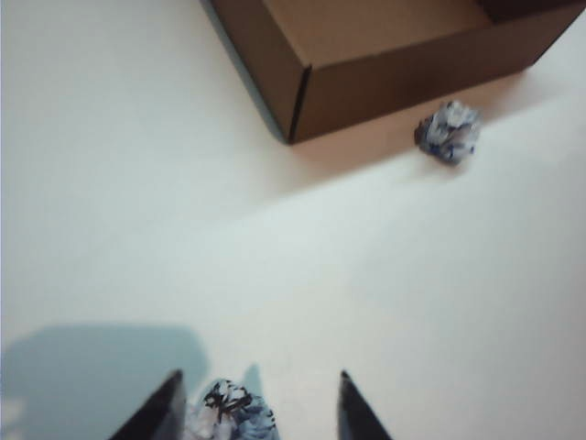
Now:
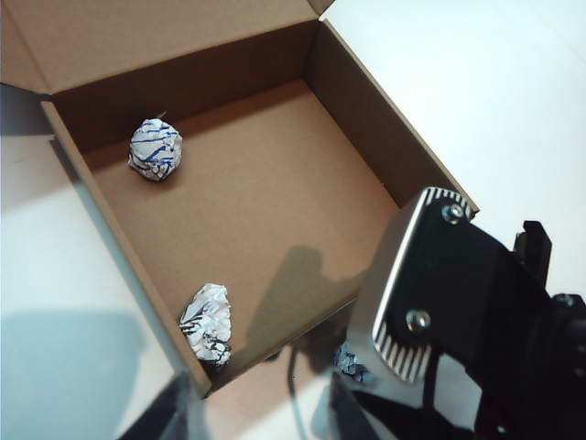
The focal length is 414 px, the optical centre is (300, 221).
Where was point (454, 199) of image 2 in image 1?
moved
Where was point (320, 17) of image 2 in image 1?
out of view
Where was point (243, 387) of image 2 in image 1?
[328, 147]
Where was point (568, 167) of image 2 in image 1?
out of view
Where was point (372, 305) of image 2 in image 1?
moved
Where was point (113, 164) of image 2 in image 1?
out of view
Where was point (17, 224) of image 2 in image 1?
out of view
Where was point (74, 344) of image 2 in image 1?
[174, 81]
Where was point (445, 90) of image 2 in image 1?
out of view
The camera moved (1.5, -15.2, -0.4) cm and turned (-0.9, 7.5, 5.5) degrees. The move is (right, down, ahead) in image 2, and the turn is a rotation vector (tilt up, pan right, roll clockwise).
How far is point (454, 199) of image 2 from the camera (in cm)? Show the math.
In image 1: it moved, so can't triangulate
Depth by eye: about 15.7 cm
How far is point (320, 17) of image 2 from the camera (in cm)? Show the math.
In image 1: out of view, so can't triangulate
Depth by eye: about 31.7 cm
